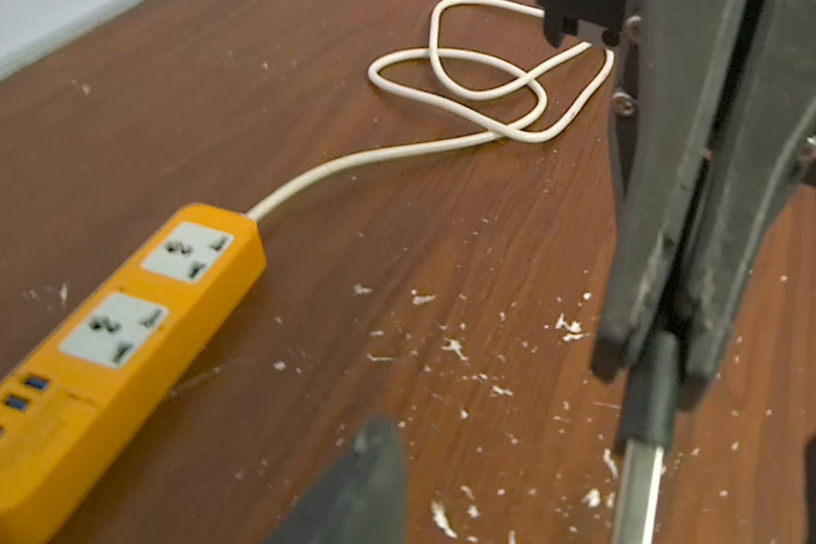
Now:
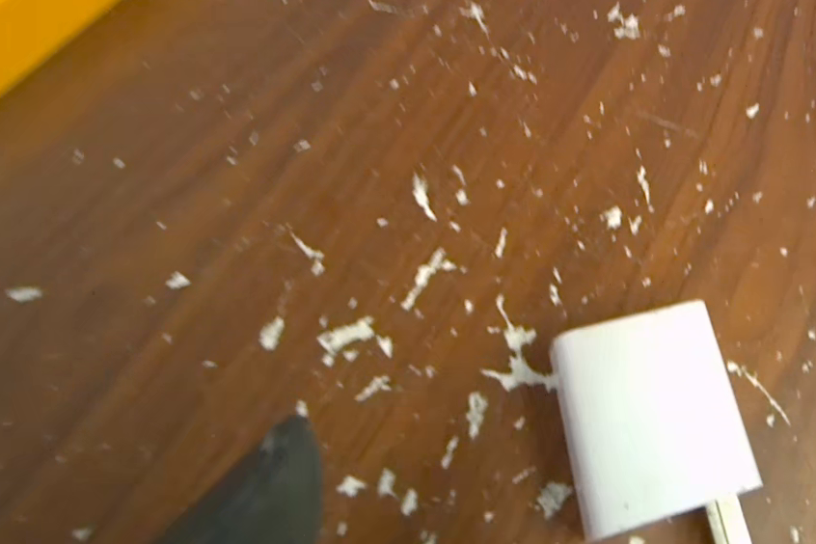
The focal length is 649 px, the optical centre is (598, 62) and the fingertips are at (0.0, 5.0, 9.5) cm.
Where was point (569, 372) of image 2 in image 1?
out of view
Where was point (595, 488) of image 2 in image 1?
out of view
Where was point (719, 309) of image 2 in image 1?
out of view
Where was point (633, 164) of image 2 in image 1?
[599, 448]
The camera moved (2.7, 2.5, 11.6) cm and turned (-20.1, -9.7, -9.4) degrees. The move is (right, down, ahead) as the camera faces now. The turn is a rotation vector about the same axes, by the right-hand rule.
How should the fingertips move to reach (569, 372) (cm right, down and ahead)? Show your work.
In image 1: out of view, so can't triangulate
Depth ≈ 19.2 cm
Right of the camera ≈ -0.8 cm
Down from the camera ≈ 8.5 cm
Offset = (right, down, depth) - fingertips = (-0.8, 8.5, 19.2) - (0.0, 5.0, 9.5) = (-0.8, 3.5, 9.7) cm
Between the fingers? no
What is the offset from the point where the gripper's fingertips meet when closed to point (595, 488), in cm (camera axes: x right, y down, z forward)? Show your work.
In image 1: out of view, so can't triangulate
Depth ≈ 17.6 cm
Right of the camera ≈ -0.1 cm
Down from the camera ≈ 10.7 cm
Offset = (right, down, depth) - fingertips = (-0.1, 10.7, 17.6) - (0.0, 5.0, 9.5) = (-0.1, 5.7, 8.1) cm
Between the fingers? no
